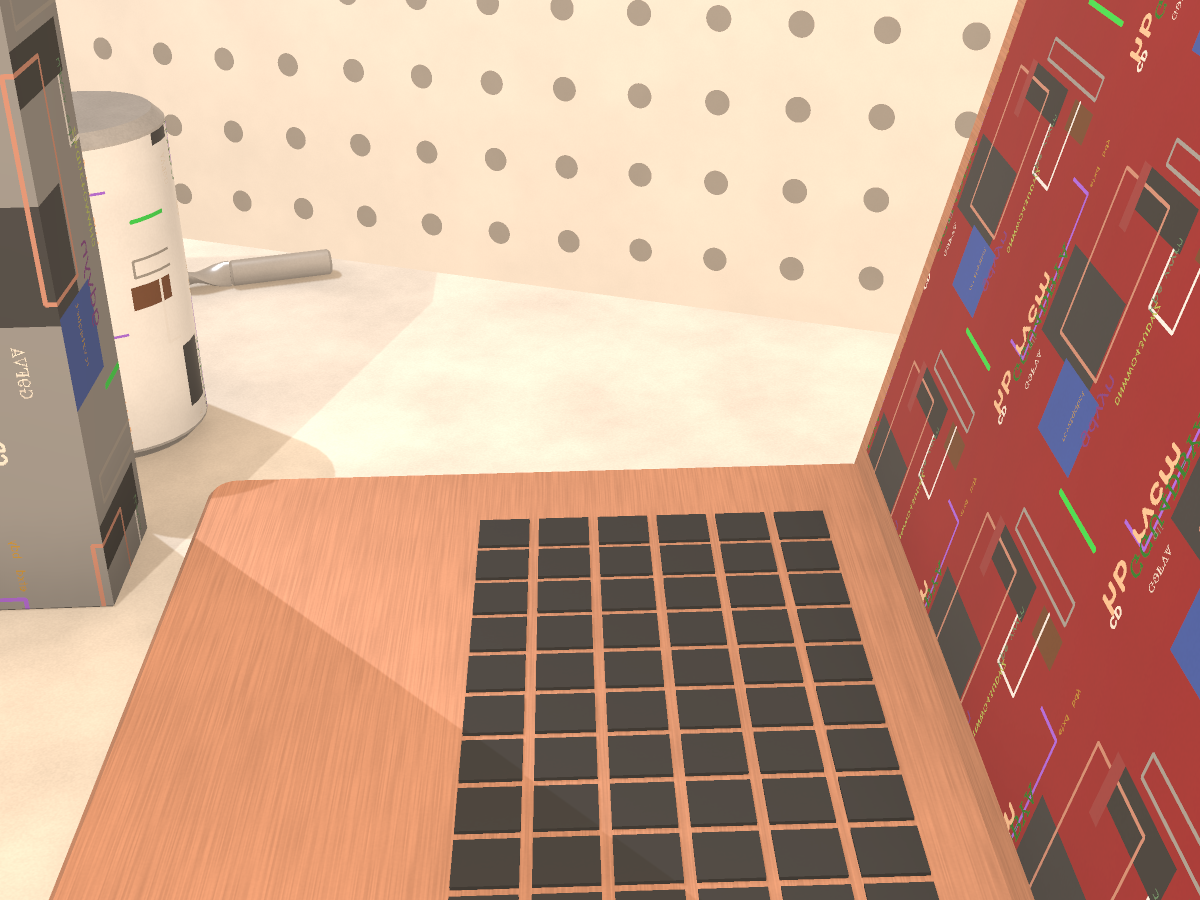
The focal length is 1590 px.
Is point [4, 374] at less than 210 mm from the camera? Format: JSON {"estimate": false}
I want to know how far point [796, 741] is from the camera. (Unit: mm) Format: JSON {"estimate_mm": 409}
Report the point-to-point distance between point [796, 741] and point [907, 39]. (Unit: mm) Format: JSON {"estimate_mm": 578}
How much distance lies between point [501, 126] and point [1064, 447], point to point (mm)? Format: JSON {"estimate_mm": 682}
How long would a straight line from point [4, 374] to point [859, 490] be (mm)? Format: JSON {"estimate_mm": 270}
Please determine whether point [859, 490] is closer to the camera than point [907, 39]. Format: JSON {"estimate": true}
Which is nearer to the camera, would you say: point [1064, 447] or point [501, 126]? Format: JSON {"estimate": "point [1064, 447]"}
